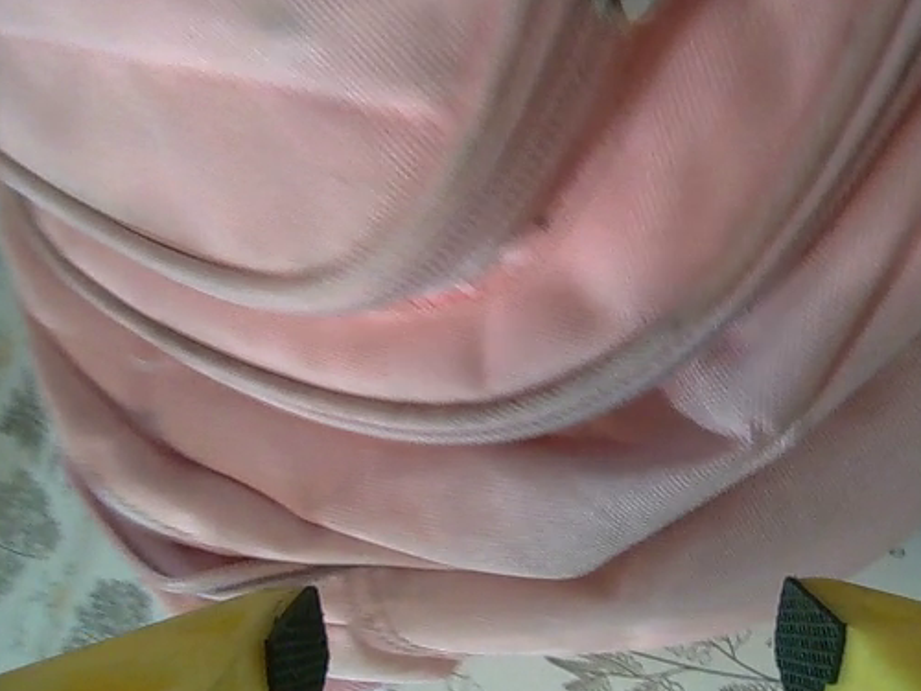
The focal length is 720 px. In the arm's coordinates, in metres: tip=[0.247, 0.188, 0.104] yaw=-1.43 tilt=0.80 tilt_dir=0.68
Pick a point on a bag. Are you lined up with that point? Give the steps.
Bag: at (542, 277)
Going straight down, the gripper lands at: (674, 579)
Offset right in the picture ≈ -0.003 m
Offset up in the picture ≈ 0.049 m
Picture right, in the arm's axes = (cos(yaw), sin(yaw)) = (cos(-1.43), sin(-1.43)) = (0.140, -0.990)
Picture up, in the arm's axes = (-sin(yaw), cos(yaw)) = (0.990, 0.140)
Move = offset right × picture right + offset up × picture up = -0.003 × (0.140, -0.990) + 0.049 × (0.990, 0.140) = (0.048, 0.010) m
Target = tip + move = (0.247, 0.188) + (0.048, 0.010) = (0.295, 0.198) m
Length of the move = √(0.048² + 0.010²) = 0.049 m
Lined up (within 0.02 m)? 0.049 ≥ 0.02, so no
